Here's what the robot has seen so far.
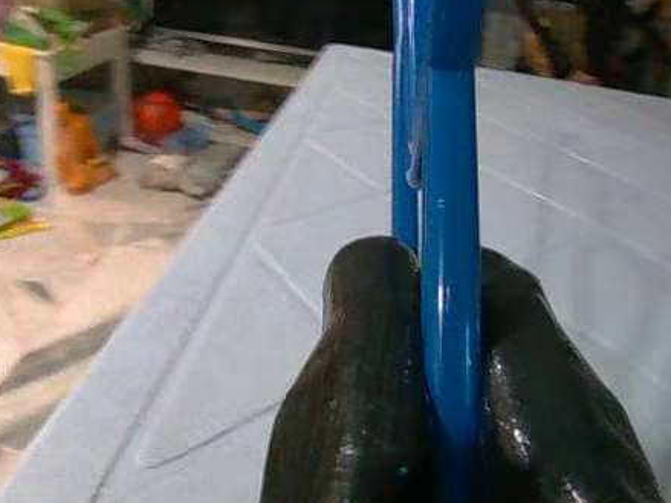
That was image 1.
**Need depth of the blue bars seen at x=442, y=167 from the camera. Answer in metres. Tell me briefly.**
It's about 0.073 meters away.

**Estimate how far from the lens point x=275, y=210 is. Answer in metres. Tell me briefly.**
Depth: 0.374 meters.

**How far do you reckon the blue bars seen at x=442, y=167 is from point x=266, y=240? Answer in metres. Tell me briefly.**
That's roughly 0.272 meters.

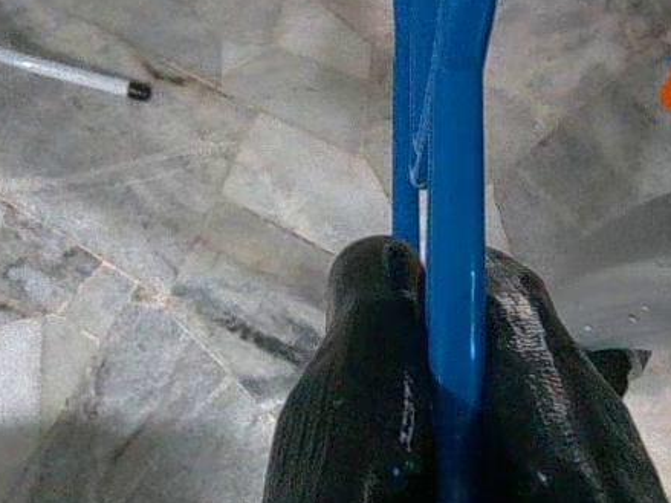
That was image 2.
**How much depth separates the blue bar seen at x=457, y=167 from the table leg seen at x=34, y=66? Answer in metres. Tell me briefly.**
by 0.829 meters

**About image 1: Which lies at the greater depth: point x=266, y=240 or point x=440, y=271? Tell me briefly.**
Farther: point x=266, y=240

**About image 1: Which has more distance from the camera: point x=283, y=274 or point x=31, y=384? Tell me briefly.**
Probably point x=31, y=384.

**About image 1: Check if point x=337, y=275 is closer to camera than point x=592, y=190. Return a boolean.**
true

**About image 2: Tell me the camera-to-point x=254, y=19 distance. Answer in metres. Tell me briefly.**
1.013 meters from the camera.

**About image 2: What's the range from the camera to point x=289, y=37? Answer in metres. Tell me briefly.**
Its depth is about 0.998 meters.

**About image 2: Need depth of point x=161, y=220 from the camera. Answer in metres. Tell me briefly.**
The depth is 0.886 meters.

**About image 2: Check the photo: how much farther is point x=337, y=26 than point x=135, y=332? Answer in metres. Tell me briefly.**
It's 0.178 meters farther away.

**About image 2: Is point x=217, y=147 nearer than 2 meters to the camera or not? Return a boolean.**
true

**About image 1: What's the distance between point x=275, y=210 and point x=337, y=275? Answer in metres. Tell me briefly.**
Approximately 0.292 meters.

